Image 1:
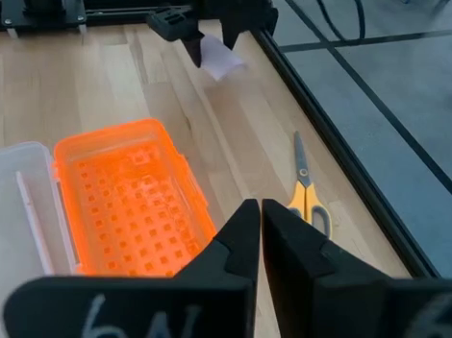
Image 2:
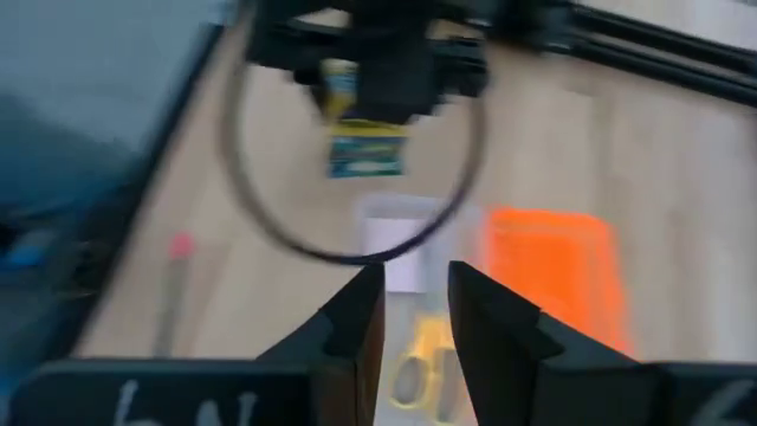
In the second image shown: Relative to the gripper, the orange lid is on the right.
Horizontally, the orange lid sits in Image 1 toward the left.
